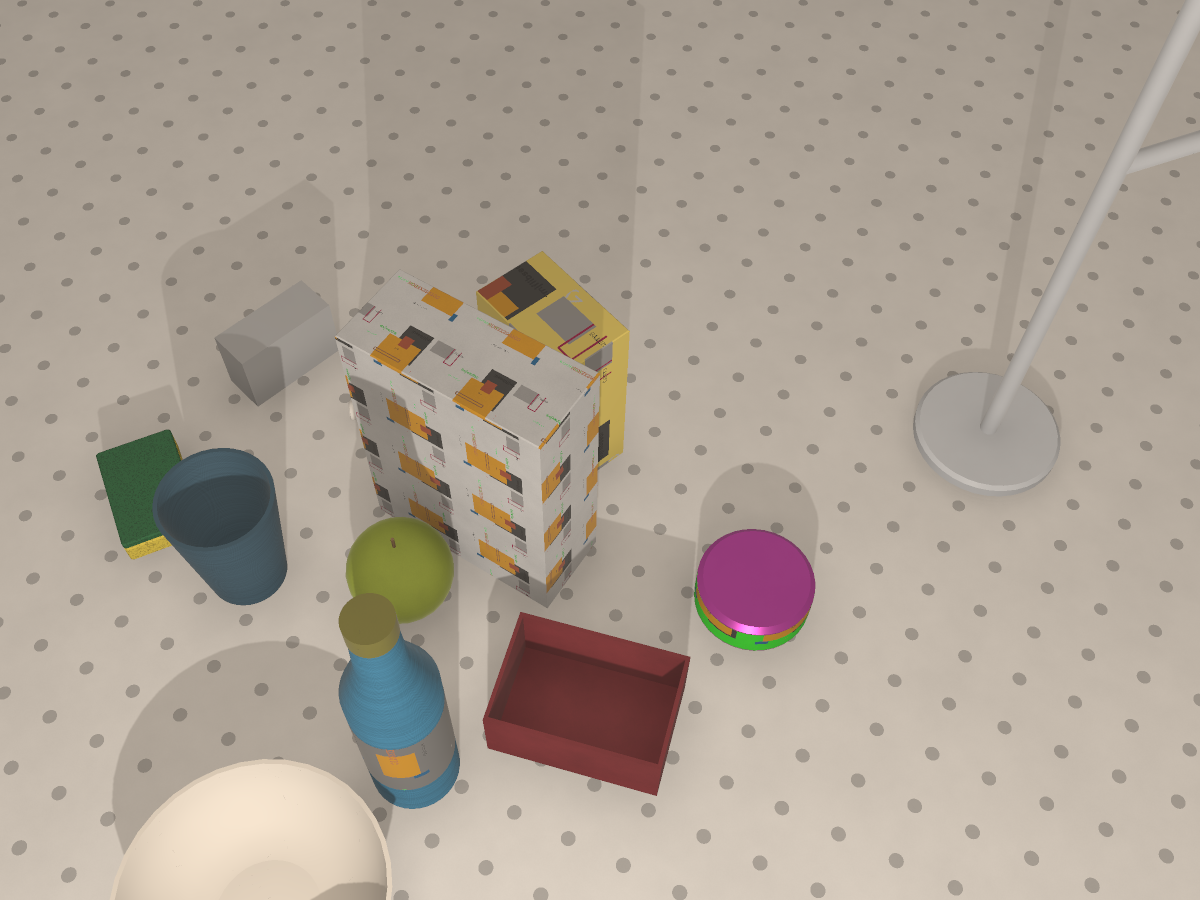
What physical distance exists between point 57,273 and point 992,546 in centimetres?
81.4

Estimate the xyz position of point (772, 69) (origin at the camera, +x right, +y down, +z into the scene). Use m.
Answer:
(0.172, -0.380, 1.235)

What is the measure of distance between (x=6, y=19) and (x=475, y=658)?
86.5 cm

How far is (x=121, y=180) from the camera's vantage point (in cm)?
113.9

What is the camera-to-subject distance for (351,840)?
794 millimetres

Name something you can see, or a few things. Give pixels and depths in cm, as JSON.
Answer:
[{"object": "can", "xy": [754, 589], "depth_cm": 88.1}, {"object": "box", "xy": [476, 433], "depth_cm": 76.1}]

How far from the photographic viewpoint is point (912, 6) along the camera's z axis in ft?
4.24

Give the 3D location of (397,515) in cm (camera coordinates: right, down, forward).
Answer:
(-15.4, 5.0, 94.0)

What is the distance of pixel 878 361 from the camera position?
40.84 inches

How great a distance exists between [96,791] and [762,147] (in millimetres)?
791

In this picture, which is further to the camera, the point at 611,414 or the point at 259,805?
the point at 611,414

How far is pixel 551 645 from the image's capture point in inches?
34.38

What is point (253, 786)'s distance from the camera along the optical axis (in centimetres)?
80.0

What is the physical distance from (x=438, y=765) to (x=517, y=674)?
11.1 cm

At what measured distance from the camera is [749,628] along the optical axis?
865 millimetres

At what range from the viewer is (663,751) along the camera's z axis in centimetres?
79.5

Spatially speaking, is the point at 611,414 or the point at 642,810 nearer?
the point at 642,810

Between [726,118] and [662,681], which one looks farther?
[726,118]
